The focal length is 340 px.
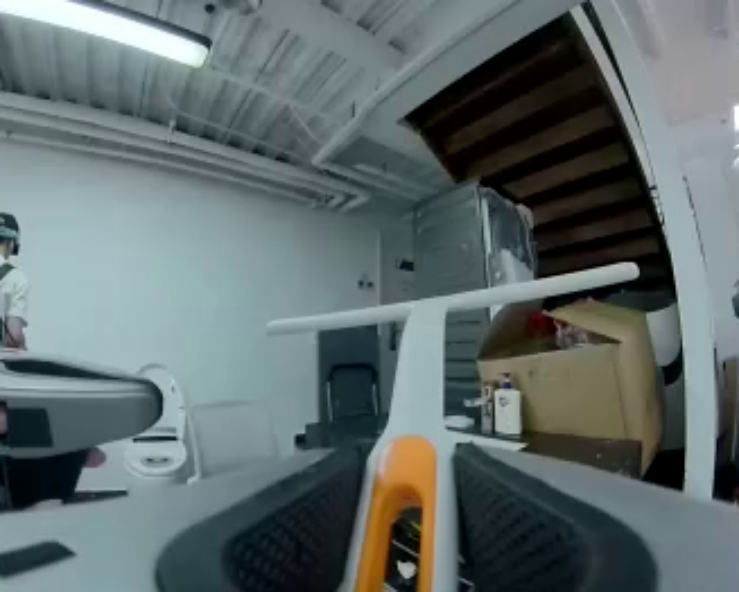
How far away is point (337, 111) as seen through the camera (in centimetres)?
244.0

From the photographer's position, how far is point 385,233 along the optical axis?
379.8cm

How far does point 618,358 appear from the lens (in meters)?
0.811

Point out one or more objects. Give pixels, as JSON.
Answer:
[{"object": "squeegee", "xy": [416, 367]}]

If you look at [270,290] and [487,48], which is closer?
[487,48]

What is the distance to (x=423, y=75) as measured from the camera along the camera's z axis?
174.2 cm

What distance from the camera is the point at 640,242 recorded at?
2.164 meters

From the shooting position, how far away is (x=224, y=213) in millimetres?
2818

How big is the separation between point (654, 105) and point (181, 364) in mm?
3148

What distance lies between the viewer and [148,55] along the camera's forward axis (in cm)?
175.3

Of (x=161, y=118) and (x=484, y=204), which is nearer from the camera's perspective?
(x=484, y=204)

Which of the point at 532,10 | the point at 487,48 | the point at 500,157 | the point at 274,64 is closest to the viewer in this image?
the point at 532,10

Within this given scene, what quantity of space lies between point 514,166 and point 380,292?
1.914 metres

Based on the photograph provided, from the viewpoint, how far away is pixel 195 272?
2615 millimetres

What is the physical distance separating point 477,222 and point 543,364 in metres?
0.852

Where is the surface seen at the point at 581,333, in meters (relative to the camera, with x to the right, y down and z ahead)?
(0.795, 0.148, 1.139)

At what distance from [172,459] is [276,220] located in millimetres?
2112

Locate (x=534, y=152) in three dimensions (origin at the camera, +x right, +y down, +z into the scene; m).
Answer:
(1.103, -0.973, 2.029)
